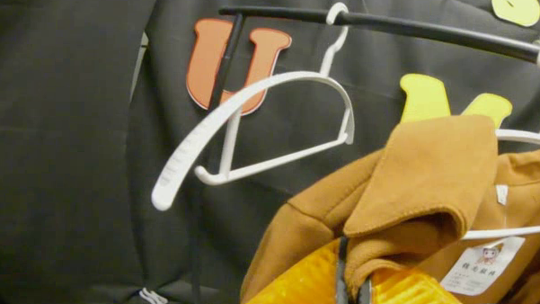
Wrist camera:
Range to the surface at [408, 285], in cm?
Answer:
8.8 centimeters
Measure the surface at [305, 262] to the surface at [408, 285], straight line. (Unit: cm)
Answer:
4.6 centimeters
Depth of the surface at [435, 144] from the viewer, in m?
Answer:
0.132 meters
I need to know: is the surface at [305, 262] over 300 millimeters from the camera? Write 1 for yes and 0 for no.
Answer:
0
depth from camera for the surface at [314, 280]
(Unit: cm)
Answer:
10.3 centimeters
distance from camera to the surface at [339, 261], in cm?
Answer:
11.4 centimeters
